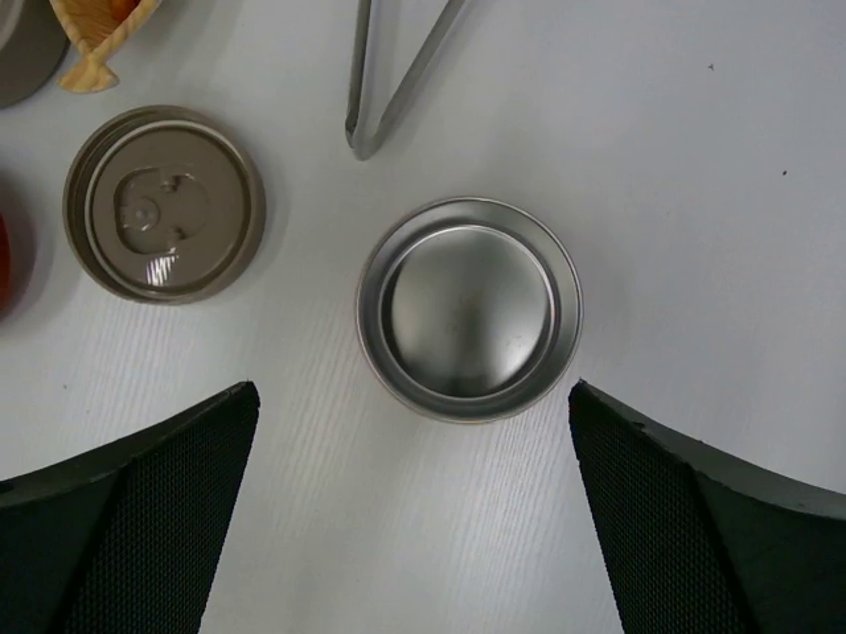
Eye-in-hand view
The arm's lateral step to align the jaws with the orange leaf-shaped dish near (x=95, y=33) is 0.17 metres to the left.
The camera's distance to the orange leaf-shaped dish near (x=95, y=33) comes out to 0.28 metres.
